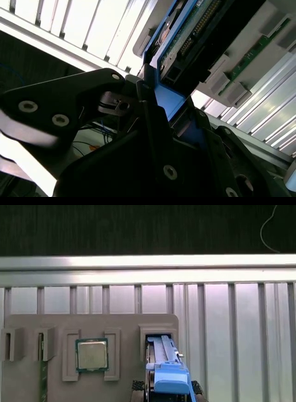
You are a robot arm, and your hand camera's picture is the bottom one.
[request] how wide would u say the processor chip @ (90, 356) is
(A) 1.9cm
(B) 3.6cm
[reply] (B)
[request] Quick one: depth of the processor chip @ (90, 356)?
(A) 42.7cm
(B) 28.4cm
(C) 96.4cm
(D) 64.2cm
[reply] (B)
